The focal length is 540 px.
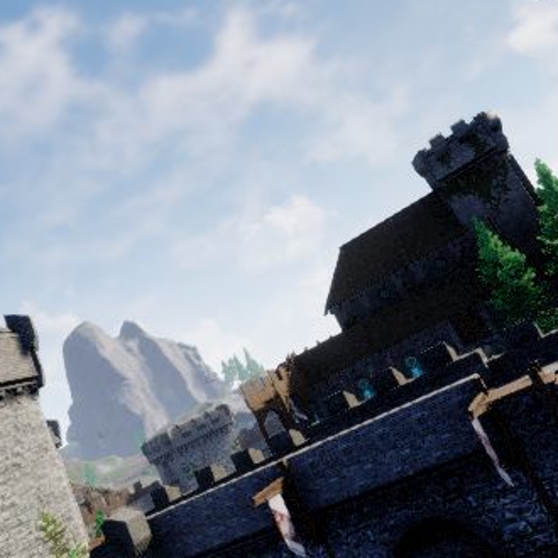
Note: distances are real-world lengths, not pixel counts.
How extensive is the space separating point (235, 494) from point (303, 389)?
23.9 meters

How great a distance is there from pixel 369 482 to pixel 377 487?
0.42 metres

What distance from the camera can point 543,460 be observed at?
71.5ft

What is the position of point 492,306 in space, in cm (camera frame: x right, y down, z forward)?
(1769, 223, 4573)

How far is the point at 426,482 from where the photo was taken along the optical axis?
78.1ft

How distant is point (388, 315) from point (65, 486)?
105 feet

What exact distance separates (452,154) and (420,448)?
109 feet

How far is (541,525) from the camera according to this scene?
21.9 m

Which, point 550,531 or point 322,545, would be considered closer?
point 550,531

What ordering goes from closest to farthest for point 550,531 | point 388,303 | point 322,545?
point 550,531, point 322,545, point 388,303

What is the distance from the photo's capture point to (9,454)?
2625 cm

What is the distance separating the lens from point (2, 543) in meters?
24.1

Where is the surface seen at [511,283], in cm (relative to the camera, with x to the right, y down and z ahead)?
(1728, 24, 4108)

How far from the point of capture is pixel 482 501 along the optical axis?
22.8 meters

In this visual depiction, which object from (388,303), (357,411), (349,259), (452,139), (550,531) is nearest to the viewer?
(550,531)

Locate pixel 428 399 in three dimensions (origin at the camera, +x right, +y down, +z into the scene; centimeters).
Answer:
(627, 505, 2324)

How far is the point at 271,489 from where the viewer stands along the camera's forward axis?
80.3 feet

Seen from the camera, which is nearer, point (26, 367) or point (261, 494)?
point (261, 494)

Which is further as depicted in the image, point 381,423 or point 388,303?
point 388,303

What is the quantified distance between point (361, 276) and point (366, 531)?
1247 inches

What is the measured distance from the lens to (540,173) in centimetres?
4216

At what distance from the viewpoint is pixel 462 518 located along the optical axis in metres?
23.0

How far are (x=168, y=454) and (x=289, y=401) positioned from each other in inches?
1412
